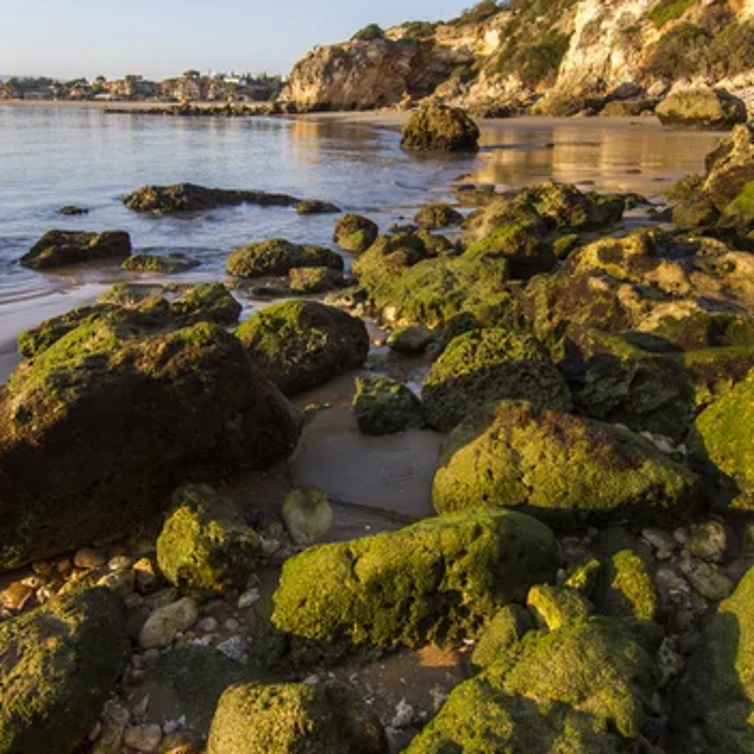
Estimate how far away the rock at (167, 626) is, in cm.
382.2
